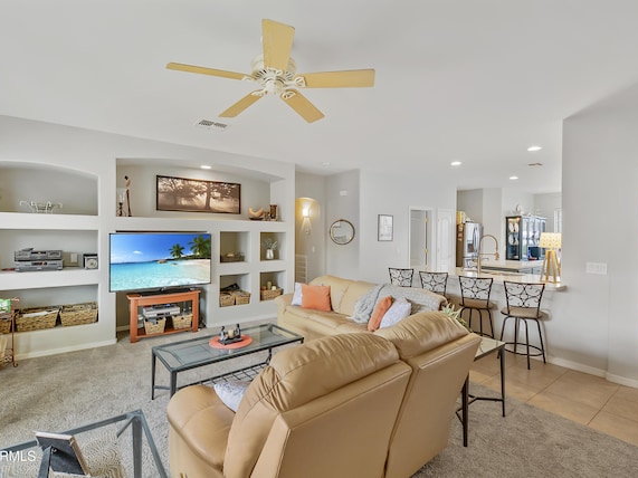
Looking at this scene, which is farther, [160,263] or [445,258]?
[445,258]

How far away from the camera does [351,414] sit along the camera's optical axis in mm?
1248

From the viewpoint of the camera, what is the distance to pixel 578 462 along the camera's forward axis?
2132 millimetres

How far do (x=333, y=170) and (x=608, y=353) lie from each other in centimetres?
487

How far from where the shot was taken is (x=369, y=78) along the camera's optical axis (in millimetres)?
2065

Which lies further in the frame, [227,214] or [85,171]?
[227,214]

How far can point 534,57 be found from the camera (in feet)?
7.82

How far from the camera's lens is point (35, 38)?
2.16m

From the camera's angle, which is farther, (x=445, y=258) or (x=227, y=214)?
(x=445, y=258)

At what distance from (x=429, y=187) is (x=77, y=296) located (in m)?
7.07

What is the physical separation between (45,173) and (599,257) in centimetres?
664

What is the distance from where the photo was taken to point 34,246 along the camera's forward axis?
415 cm

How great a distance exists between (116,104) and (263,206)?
325 centimetres

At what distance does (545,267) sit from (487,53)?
3034 mm

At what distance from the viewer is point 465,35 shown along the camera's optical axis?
2.12 meters

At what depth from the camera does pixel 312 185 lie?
7115 mm

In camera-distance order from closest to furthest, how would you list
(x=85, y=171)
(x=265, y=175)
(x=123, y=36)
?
(x=123, y=36), (x=85, y=171), (x=265, y=175)

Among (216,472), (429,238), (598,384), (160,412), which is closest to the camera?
(216,472)

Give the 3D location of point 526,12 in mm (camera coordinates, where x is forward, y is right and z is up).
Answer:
(1907, 1197, 1306)

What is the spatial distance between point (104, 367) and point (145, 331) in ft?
3.44

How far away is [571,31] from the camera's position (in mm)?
2085

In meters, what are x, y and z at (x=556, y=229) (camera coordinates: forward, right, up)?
(9.98, 7.16, 0.29)

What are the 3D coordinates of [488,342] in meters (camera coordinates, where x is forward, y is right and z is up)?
(2.67, 1.37, -0.84)
